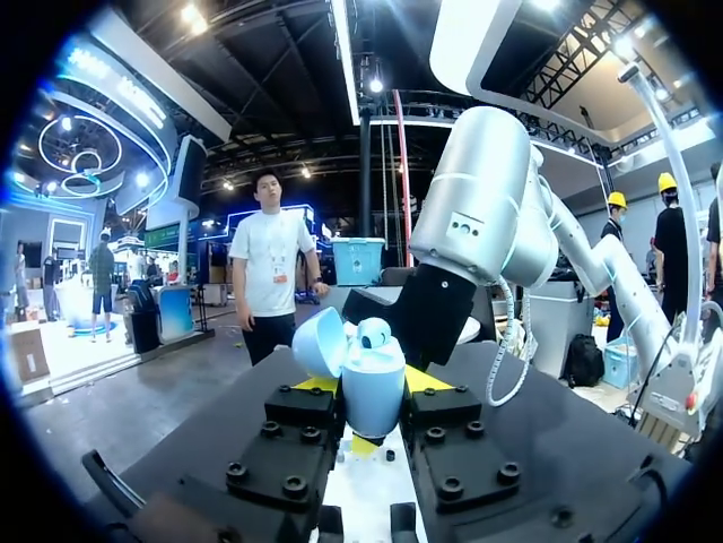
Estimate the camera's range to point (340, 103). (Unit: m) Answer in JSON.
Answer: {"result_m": 3.621}
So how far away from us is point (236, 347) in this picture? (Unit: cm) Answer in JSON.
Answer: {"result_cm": 257.7}
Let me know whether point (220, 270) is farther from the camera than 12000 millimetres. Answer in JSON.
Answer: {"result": false}
